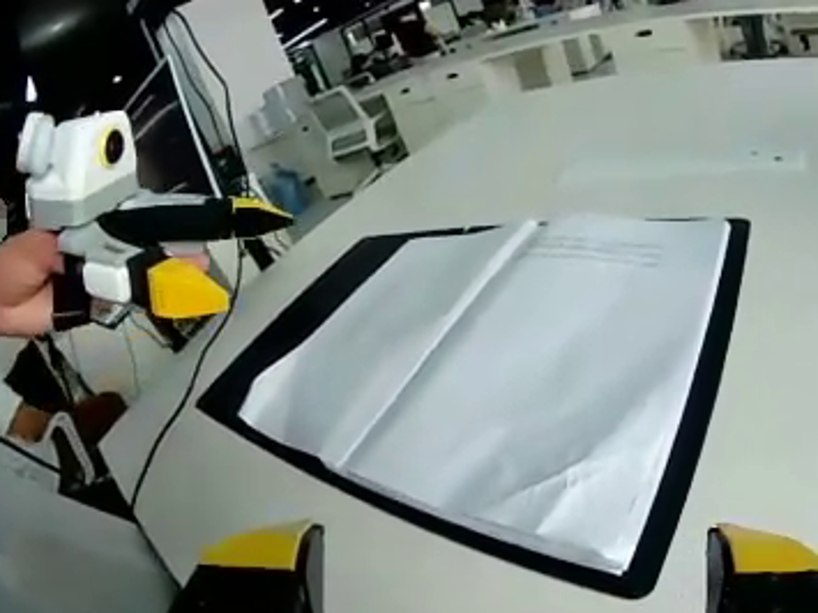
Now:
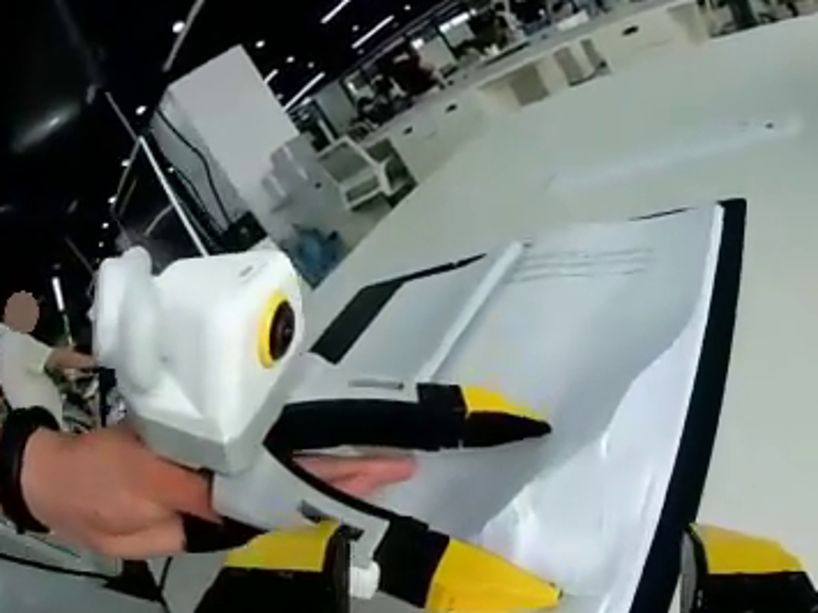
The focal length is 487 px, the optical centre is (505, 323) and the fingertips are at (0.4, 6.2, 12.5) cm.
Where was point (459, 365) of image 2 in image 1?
[476, 324]
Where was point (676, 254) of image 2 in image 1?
[685, 258]
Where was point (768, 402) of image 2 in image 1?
[754, 398]
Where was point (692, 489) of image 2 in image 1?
[689, 460]
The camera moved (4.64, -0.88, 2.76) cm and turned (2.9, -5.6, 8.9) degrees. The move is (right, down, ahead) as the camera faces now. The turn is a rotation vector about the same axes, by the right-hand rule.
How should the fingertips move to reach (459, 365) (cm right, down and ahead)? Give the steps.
In image 1: (476, 324)
Lens distortion: small
Corrected for the turn = (476, 324) rotated by (-2.9, 5.6, -8.9) degrees = (526, 349)
Shift in x = 526 - 459 = 67 px
Pixels from centre = 526 - 505 = 21 px
Depth = (focal length * move right - pixels from centre * move ahead) / shift = (487 * 4.64 - 21 * 2.76) / 67 = (2259.68 - 57.96) / 67 = 2201.72 / 67 = 32.9 cm
Right of the camera = (x - centre x) * depth / focal length = (459 - 505) * 32.9 / 487 = -3.1 cm
Down from the camera = (y - centre y) * depth / focal length = (365 - 323) * 32.9 / 487 = 2.8 cm
Offset = (right, down, depth) - fingertips = (-3.1, 2.8, 32.9) - (0.4, 6.2, 12.5) = (-3.5, -3.4, 20.4) cm
Would closing now pinch that exact spot? no
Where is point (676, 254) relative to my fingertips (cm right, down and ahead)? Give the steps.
In image 1: (685, 258)
Lens distortion: small
Corrected for the turn = (685, 258) rotated by (-2.9, 5.6, -8.9) degrees = (729, 249)
Shift in x = 729 - 676 = 53 px
Pixels from centre = 729 - 505 = 224 px
Depth = (focal length * move right - pixels from centre * move ahead) / shift = (487 * 4.64 - 224 * 2.76) / 53 = (2259.68 - 618.24) / 53 = 1641.44 / 53 = 31.0 cm
Right of the camera ~ 11.4 cm
Down from the camera ~ -4.6 cm
Offset = (right, down, depth) - fingertips = (11.4, -4.6, 31.0) - (0.4, 6.2, 12.5) = (11.0, -10.8, 18.5) cm
Would closing now pinch that exact spot? no
